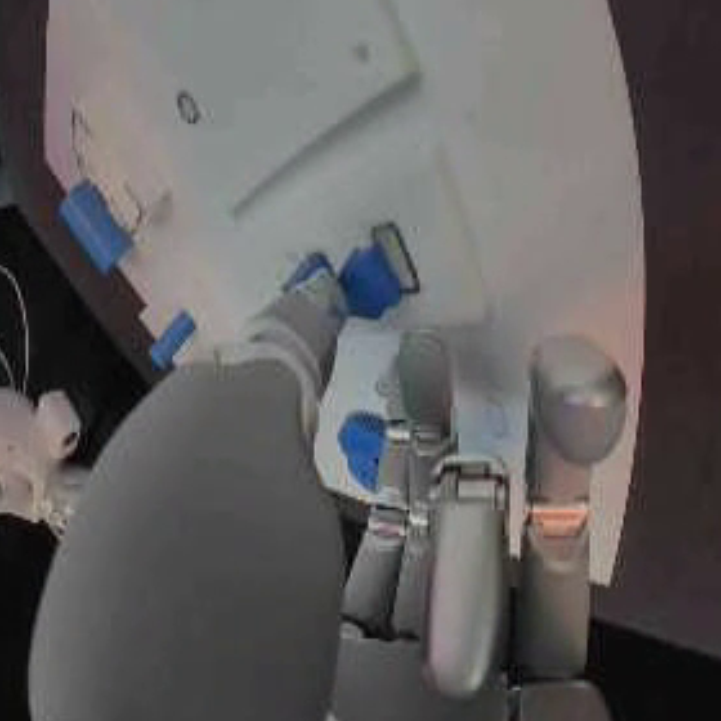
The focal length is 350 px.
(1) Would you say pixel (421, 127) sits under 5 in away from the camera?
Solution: yep
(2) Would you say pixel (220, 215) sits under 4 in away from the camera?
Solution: nope
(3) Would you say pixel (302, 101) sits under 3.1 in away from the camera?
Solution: nope
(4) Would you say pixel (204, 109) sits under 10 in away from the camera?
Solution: yep
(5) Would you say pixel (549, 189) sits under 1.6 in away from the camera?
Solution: nope
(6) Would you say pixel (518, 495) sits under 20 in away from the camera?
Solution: yep
